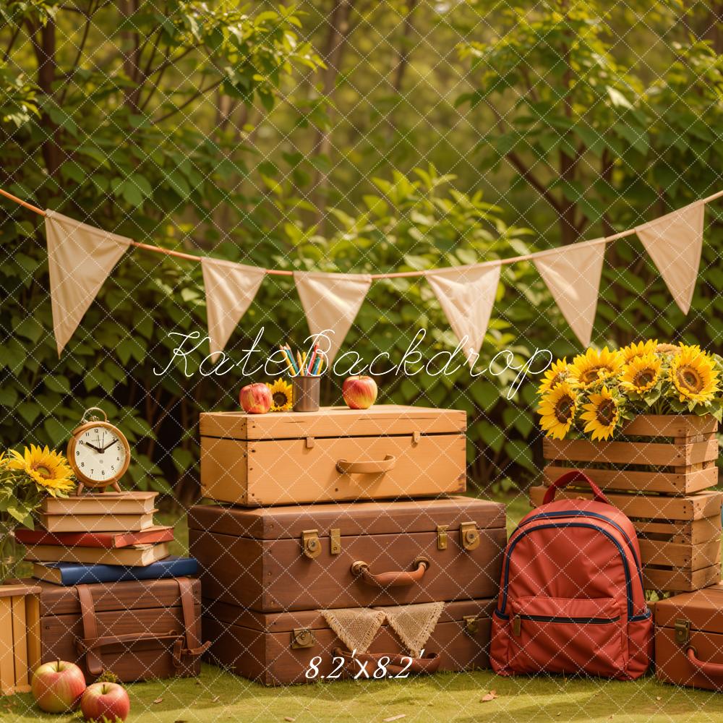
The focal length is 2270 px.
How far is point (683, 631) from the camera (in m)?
6.50
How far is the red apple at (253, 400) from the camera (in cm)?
703.1
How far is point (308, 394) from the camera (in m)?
7.20
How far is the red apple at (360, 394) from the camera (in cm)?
736.3
